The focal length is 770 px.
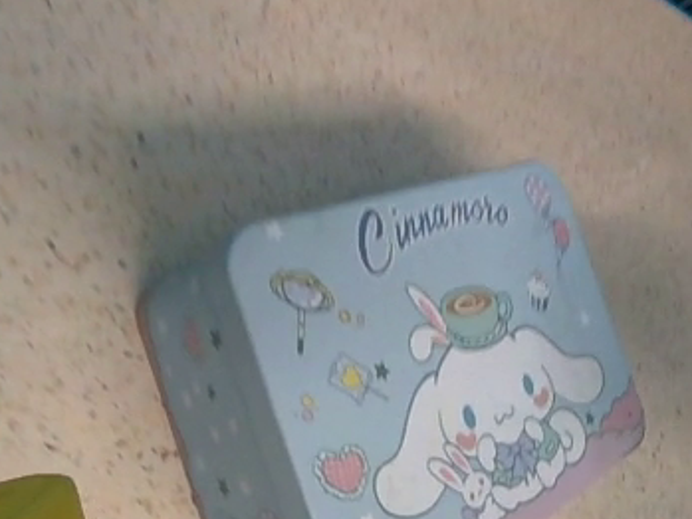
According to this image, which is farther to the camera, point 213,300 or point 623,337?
point 623,337

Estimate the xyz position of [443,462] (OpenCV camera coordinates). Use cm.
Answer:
(3.2, 6.7, 25.4)

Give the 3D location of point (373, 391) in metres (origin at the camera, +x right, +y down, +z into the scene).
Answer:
(0.009, 0.041, 0.245)

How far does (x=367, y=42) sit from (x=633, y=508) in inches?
11.53

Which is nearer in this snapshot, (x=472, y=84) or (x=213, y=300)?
(x=213, y=300)

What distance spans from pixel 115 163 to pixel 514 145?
24.2 cm

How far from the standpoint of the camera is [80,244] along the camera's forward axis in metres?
0.280

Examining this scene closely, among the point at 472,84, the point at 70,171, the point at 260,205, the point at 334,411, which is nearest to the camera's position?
the point at 334,411

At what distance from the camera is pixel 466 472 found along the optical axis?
25.9 cm

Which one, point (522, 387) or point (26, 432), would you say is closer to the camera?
point (26, 432)

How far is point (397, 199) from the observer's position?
0.895 ft

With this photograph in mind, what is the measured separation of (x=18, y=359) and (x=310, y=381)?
100 mm

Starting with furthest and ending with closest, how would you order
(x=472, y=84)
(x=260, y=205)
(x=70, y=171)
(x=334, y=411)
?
(x=472, y=84), (x=260, y=205), (x=70, y=171), (x=334, y=411)

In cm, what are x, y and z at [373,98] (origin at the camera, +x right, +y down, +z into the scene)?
(1.4, -8.2, 39.0)

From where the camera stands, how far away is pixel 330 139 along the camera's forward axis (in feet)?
1.197

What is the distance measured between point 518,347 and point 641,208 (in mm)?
272

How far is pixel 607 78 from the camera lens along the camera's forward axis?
0.536 m

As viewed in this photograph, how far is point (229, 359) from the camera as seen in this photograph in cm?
23.7

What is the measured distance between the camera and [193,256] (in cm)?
30.6

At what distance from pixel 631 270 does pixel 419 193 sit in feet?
0.855

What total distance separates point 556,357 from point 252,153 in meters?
0.153

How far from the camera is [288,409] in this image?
0.738 feet

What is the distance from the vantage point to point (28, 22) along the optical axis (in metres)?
0.291
